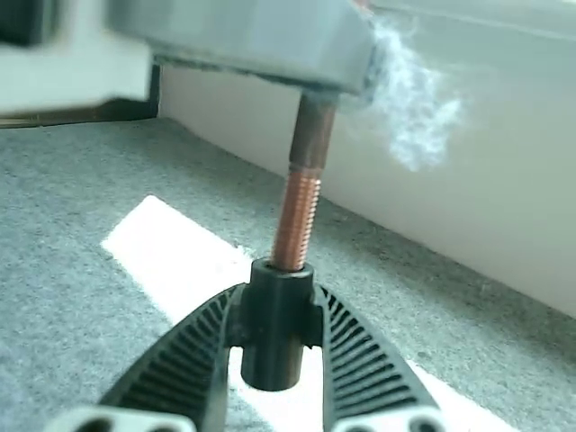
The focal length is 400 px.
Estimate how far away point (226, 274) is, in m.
0.366
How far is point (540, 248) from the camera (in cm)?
41.5
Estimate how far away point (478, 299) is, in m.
0.408
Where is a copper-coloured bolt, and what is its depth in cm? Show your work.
Location: (315, 121)
Edge pixels: (286, 270), (318, 100)
Size in the image = √((318 − 286)² + (270 − 100)²) = 173 px
True size ≈ 4.5 cm
Depth = focal length × true size ÷ size in the image = 400 × 4.5 ÷ 173 = 10.4 cm
